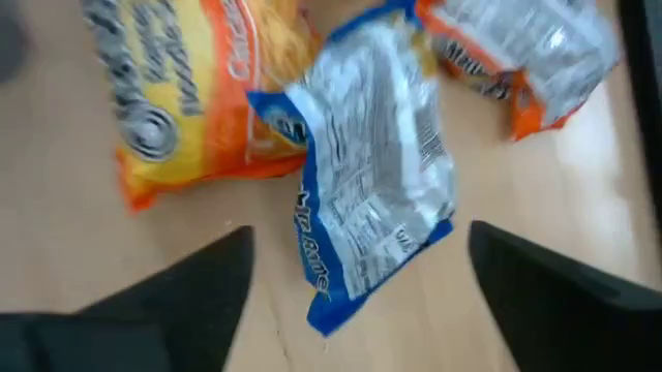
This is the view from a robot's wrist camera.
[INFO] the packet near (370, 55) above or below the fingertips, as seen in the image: above
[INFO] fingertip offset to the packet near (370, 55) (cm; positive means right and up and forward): +0.6, +5.8, +4.7
